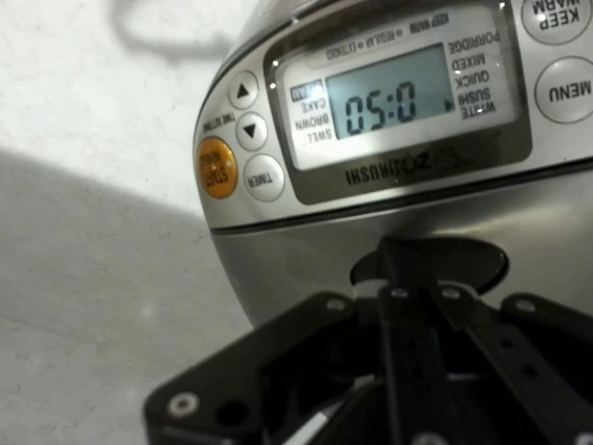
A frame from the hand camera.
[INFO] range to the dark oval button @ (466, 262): 0.16 meters.
